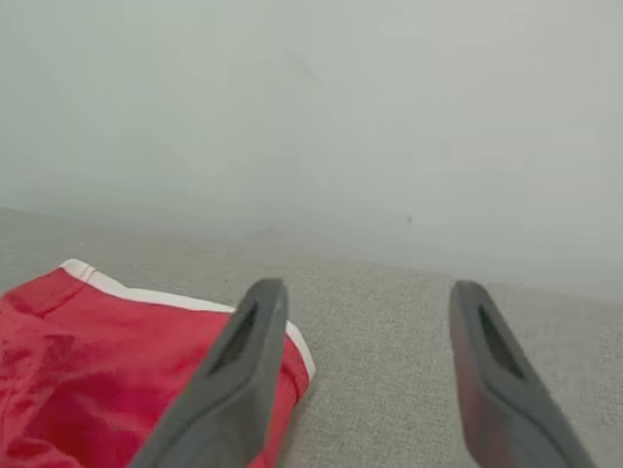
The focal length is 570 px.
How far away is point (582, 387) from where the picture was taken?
0.981ft

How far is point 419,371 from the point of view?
310 millimetres

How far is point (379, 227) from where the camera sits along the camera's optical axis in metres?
0.594

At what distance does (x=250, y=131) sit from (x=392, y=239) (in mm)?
184

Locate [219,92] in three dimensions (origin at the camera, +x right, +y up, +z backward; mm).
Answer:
(-90, 141, -579)

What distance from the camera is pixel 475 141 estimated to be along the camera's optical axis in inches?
19.97

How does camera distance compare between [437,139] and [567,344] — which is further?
[437,139]

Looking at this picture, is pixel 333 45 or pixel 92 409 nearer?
pixel 92 409

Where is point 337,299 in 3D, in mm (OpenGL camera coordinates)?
(17, -42, -373)

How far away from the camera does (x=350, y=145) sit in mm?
558

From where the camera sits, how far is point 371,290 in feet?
1.244

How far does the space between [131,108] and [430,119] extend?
319 millimetres

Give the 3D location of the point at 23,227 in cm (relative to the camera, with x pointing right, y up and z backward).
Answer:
(-22.5, 0.6, -47.6)

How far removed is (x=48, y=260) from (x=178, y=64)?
245 millimetres

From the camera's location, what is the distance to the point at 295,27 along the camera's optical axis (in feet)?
1.706

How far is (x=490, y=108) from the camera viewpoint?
0.487 metres

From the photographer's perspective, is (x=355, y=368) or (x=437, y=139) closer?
(x=355, y=368)

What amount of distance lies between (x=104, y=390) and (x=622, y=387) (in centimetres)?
26.1

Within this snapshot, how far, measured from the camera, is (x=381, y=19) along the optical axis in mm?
486

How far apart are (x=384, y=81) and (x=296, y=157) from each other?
0.126 meters

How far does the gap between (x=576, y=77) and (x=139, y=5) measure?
15.99 inches
